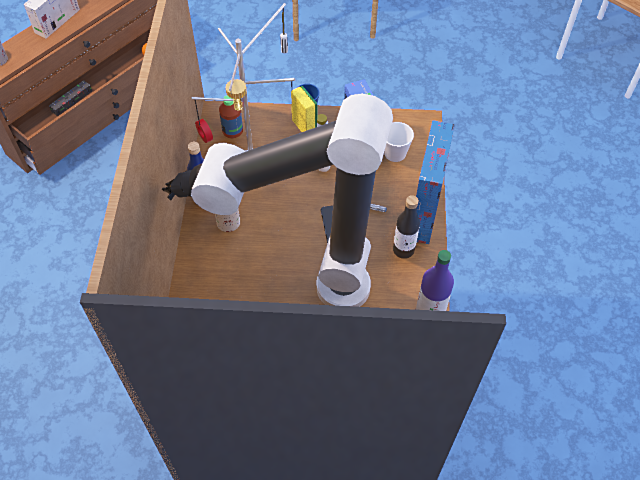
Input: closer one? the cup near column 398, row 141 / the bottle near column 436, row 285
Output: bottle
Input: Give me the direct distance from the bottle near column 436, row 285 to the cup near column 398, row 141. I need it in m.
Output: 0.63
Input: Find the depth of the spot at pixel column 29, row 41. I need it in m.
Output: 3.17
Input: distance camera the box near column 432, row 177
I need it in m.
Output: 1.96
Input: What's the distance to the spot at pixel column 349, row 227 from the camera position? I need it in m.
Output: 1.79
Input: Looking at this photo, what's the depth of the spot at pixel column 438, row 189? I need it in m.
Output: 1.97
